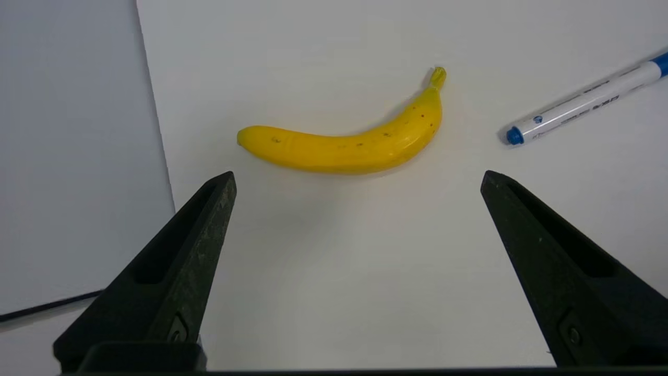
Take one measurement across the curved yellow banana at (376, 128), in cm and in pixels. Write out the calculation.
Actual size ≈ 15.1 cm
Opposite edges: (272, 162), (441, 108)
Size in pixels = sqrt((441 - 272)^2 + (162 - 108)^2) = 177 px
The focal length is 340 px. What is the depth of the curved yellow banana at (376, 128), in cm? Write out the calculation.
Depth = focal length * actual size / size in pixels = 340 * 15.1 / 177 = 29.0 cm
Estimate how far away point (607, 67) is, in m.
0.258
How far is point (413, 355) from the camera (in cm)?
28.8
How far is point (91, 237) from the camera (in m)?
0.412
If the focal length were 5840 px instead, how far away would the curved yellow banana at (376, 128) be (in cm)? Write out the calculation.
Depth = focal length * actual size / size in pixels = 5840 * 15.1 / 177 = 498.2 cm
